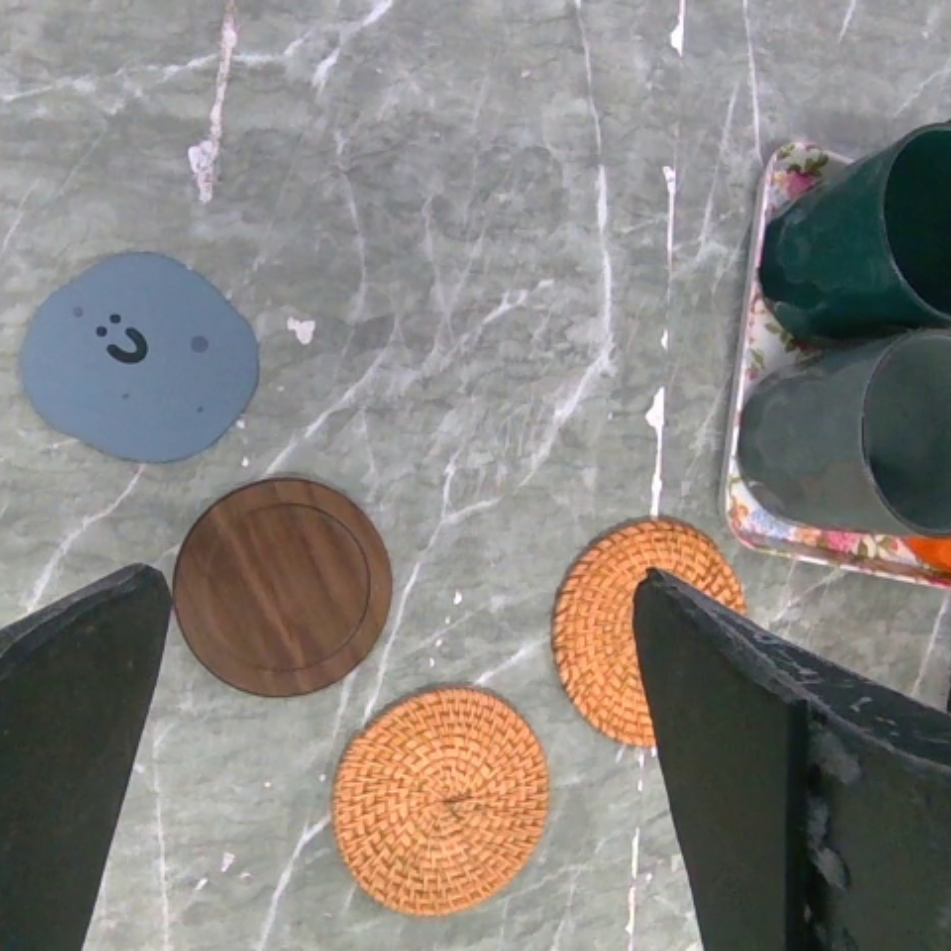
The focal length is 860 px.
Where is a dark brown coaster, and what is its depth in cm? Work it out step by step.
Location: (284, 585)
Edge pixels: (204, 666), (361, 509)
Span in the image = sqrt((361 - 204)^2 + (666 - 509)^2) = 222 px
True span: about 9.0 cm
Depth = focal length * true span / span in the image = 860 * 9.0 / 222 = 34.9 cm
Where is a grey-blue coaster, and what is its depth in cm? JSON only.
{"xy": [139, 357], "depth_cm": 34.3}
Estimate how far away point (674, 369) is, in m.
0.426
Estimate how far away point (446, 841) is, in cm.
37.3
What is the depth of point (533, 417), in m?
0.400
